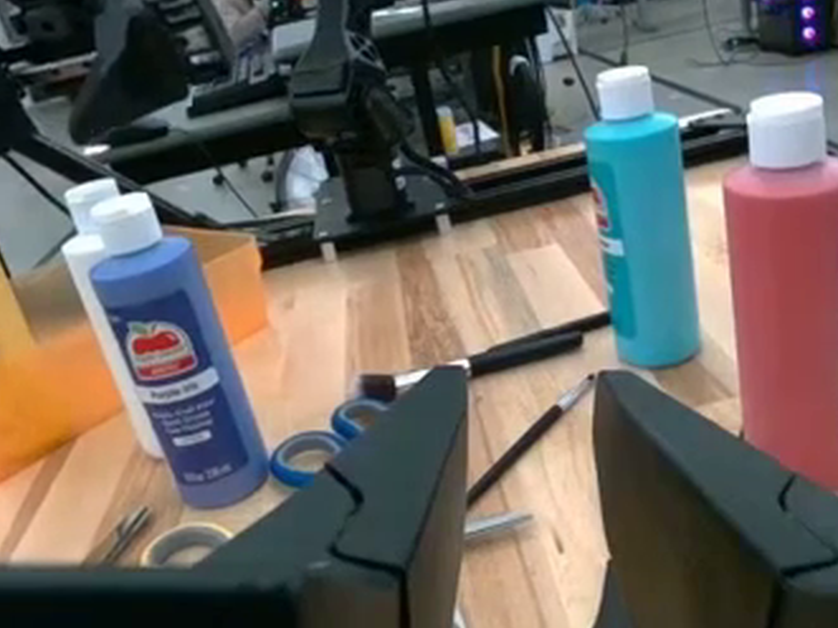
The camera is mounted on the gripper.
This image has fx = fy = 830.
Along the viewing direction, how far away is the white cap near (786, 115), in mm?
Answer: I'd say 298 millimeters.
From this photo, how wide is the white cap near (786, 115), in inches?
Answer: Somewhere near 1.0 inches.
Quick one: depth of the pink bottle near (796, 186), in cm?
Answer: 29.8 centimeters from the camera.
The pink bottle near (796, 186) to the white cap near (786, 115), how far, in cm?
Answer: My estimate is 2.6 centimeters.
